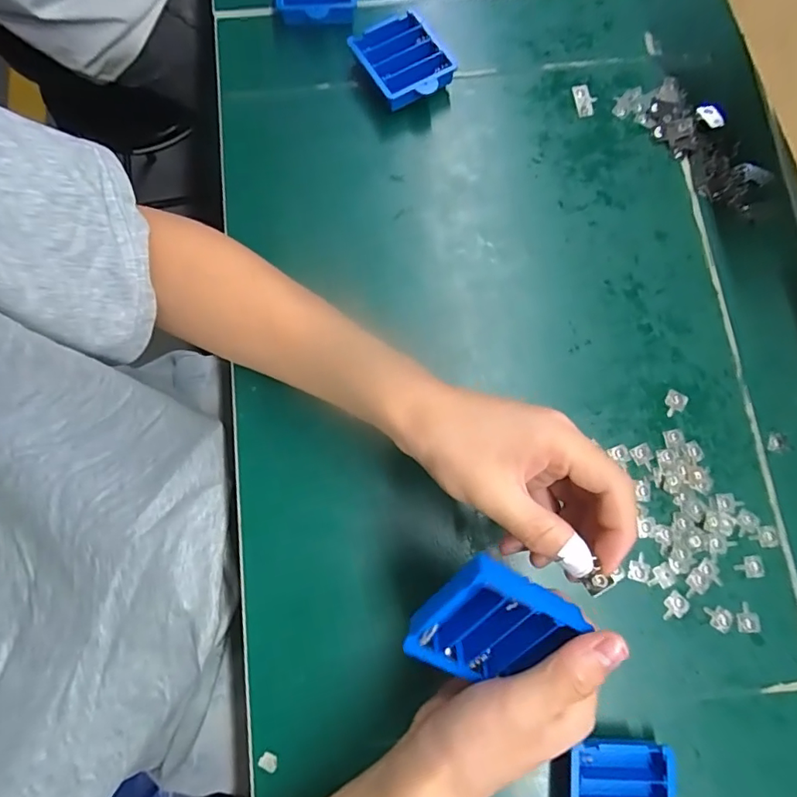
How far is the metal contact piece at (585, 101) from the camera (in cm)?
41.2
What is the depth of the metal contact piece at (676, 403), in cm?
36.4
